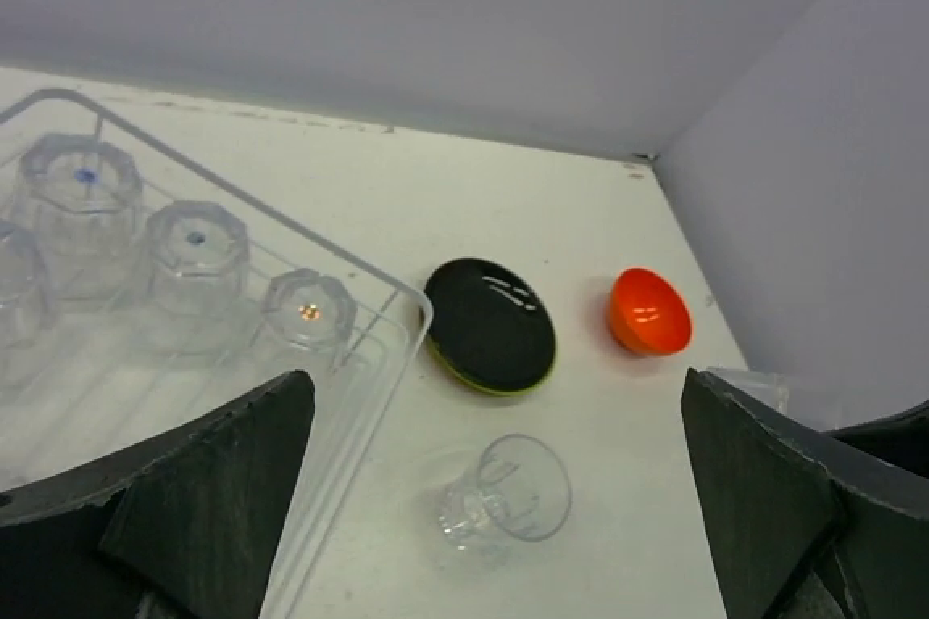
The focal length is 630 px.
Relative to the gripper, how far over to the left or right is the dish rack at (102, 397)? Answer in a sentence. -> The lateral move that lines the hand up with the dish rack at (102, 397) is 0.291 metres left.
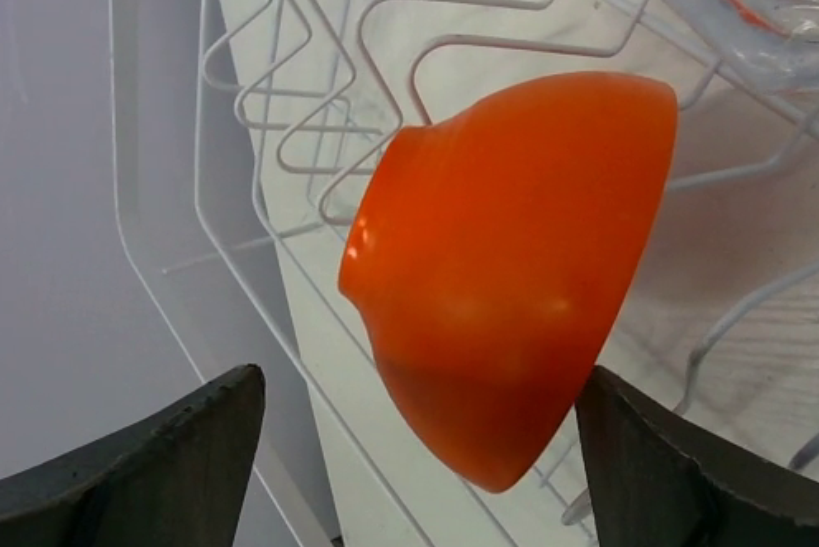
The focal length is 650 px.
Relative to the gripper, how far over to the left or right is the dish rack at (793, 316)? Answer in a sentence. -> The lateral move that lines the hand up with the dish rack at (793, 316) is 0.113 metres right.
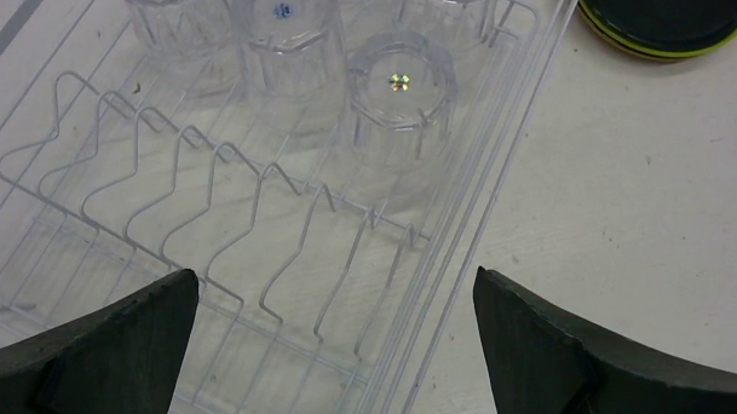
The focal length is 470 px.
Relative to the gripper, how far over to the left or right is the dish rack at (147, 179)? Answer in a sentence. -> The lateral move that lines the hand up with the dish rack at (147, 179) is 0.157 metres left.
